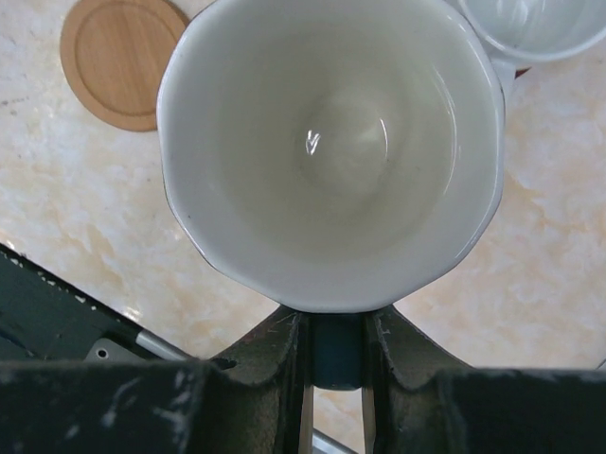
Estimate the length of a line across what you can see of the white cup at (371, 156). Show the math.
Real size ≈ 8.0 cm
Edge pixels: (163, 156), (502, 156)
Apparent size = 502 − 163 = 339 px
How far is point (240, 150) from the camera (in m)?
0.112
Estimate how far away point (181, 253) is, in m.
0.306
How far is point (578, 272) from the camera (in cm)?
31.4
